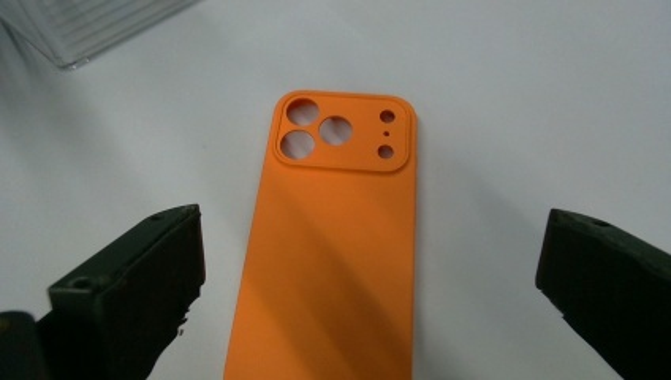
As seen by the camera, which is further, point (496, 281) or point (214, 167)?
point (214, 167)

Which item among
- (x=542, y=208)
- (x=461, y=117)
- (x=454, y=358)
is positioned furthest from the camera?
(x=461, y=117)

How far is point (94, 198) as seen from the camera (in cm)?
17.9

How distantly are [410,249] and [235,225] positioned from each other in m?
0.09

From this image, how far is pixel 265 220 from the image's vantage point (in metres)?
0.16

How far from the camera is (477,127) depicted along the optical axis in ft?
0.61

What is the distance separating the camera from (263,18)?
0.728ft

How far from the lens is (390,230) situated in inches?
6.09

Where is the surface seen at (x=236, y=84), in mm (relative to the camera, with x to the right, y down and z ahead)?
(-58, -62, 203)

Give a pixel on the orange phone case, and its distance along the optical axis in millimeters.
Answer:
(333,238), 154 millimeters

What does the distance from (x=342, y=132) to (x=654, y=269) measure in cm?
13.5

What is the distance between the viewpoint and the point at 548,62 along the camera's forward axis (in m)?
0.20

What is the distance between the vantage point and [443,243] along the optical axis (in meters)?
0.16

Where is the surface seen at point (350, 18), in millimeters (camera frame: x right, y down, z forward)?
(10, -110, 219)

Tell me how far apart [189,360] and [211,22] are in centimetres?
19.8

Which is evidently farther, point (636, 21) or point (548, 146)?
point (636, 21)

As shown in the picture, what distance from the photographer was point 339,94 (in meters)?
0.18

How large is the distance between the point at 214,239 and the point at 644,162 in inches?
8.70
